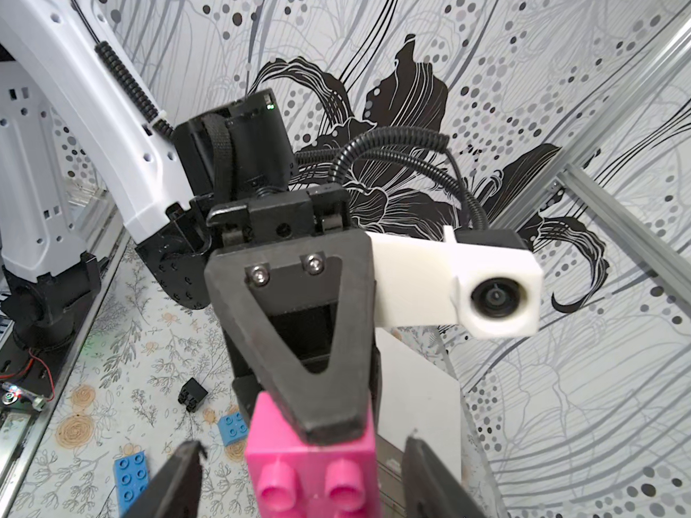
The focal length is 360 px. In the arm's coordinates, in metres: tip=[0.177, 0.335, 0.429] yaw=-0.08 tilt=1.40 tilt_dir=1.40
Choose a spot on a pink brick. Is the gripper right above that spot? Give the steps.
Pink brick: at (317, 489)
Spot straight below the gripper: (304, 459)
Error right in the image ~ 0.001 m
Error up in the image ~ -0.008 m
Image right, in the arm's axes = (cos(yaw), sin(yaw)) = (cos(-0.08), sin(-0.08)) = (0.997, -0.080)
Image up, in the arm's axes = (-sin(yaw), cos(yaw)) = (0.080, 0.997)
Move = error right * image right + error up * image up = 0.001 * (0.997, -0.080) + (-0.008) * (0.080, 0.997) = (0.000, -0.008) m
New position = tip + move = (0.177, 0.335) + (0.000, -0.008) = (0.177, 0.327) m
Distance to move = sqrt(0.000**2 + (-0.008)**2) = 0.008 m
Lined up (within 0.02 m)? 0.008 < 0.02, so yes
